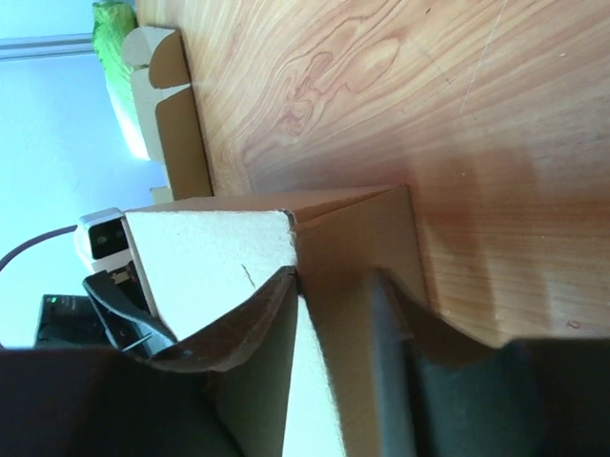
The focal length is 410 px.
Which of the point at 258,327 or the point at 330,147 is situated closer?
the point at 258,327

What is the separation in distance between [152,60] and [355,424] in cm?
43.5

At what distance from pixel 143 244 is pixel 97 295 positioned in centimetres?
10.9

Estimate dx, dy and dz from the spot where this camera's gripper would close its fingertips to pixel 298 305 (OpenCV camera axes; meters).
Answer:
(-0.007, 0.011, 0.000)

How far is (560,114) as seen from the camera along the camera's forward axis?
101 millimetres

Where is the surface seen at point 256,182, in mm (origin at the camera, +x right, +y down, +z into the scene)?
(-42, -41, 367)

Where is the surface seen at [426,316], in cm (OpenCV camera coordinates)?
(2.8, 2.0, 9.2)

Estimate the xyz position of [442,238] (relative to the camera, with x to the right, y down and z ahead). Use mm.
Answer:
(55, 4, 159)

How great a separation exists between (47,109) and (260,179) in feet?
2.38

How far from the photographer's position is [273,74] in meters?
0.27

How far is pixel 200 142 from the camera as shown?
52.6 centimetres

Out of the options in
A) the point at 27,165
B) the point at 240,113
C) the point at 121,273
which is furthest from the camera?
the point at 27,165

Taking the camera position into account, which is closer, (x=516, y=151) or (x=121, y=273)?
(x=516, y=151)

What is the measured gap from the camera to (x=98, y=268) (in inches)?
16.68

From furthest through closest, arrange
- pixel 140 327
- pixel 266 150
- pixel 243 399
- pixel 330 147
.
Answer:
pixel 140 327, pixel 266 150, pixel 330 147, pixel 243 399

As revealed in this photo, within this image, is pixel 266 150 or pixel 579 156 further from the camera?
pixel 266 150

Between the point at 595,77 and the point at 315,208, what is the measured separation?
0.292 feet

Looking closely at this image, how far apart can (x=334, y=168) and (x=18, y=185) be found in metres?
0.85

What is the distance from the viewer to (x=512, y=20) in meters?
0.11

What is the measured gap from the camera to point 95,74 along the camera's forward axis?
889mm

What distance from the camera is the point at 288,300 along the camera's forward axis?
12.5 cm

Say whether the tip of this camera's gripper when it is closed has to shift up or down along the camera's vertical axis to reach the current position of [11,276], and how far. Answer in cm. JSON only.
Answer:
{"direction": "down", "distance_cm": 7.8}

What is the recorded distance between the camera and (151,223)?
278 mm

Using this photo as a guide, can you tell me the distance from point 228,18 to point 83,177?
0.70 meters

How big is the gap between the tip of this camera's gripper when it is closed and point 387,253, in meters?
0.03

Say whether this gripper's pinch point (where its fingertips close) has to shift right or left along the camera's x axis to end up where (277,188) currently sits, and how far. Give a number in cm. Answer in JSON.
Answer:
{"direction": "left", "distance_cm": 2.5}

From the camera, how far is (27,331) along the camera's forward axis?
2.803ft
